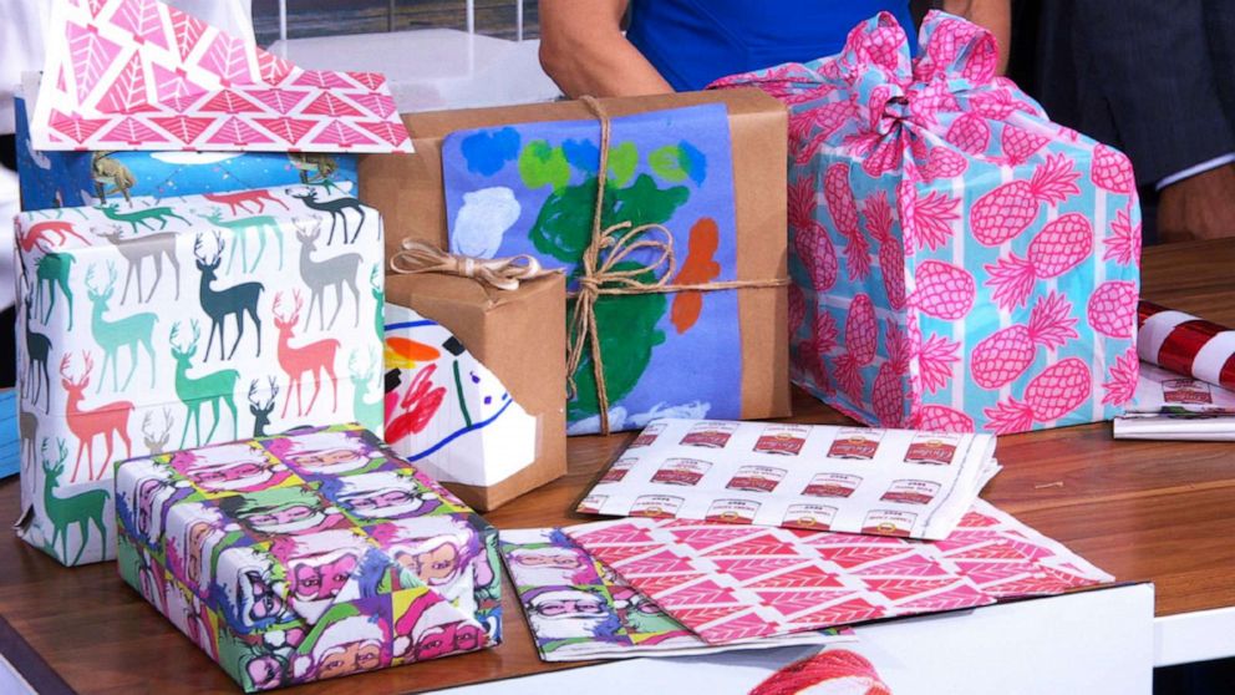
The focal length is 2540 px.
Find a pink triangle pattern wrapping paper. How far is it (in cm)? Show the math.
Location: (826, 572)
Edges: (568, 534), (1109, 576)
Span in pixels = sqrt((1109 - 568)**2 + (576 - 534)**2) = 543 px
Physical span ~ 42.4 cm
Depth = focal length * physical span / span in pixels = 2540 * 42.4 / 543 = 198.3 cm
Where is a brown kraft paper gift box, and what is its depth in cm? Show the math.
Location: (752, 209)
Edges: (364, 157), (786, 250)
Span in pixels = sqrt((786 - 364)**2 + (250 - 157)**2) = 432 px
Physical span ~ 38.6 cm
Depth = focal length * physical span / span in pixels = 2540 * 38.6 / 432 = 227.0 cm
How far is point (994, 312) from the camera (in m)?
2.245
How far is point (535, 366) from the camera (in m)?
2.128
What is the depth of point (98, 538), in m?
2.016
